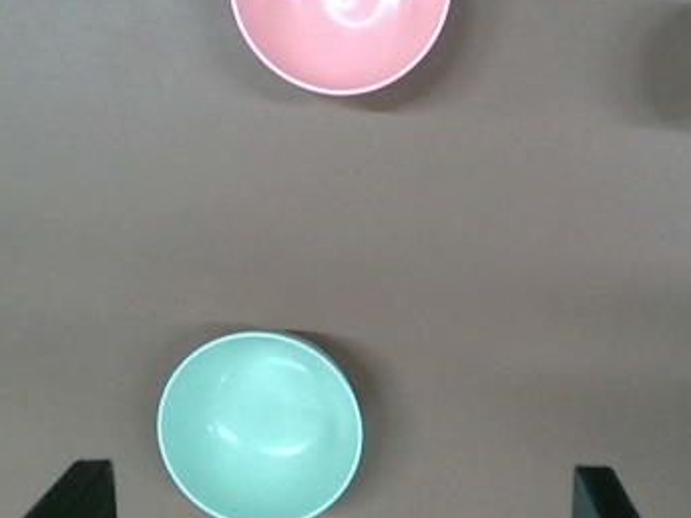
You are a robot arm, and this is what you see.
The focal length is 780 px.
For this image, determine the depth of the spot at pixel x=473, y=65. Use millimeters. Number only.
513
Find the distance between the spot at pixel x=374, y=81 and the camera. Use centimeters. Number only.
48.0
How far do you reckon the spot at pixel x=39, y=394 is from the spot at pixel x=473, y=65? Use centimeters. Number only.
39.4
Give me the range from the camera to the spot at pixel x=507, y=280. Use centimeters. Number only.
53.9
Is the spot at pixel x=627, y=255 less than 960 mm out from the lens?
yes
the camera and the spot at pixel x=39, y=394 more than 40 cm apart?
yes
